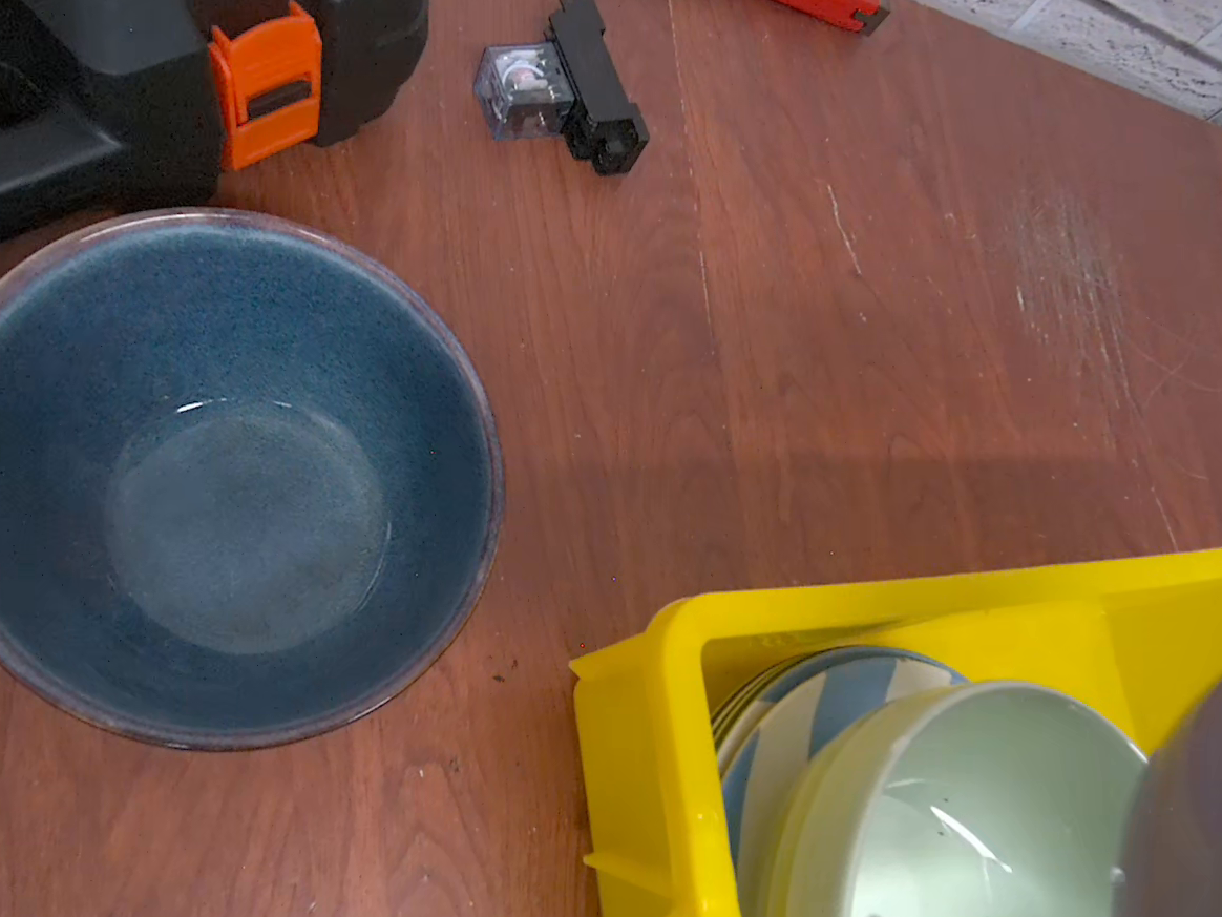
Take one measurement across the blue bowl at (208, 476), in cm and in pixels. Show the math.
True size ~ 13.9 cm
Edges: (208, 210), (208, 747)
Size in pixels = 747 - 210 = 537 px
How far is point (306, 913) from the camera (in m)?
0.233
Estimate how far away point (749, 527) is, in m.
0.334
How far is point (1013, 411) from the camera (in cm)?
42.9
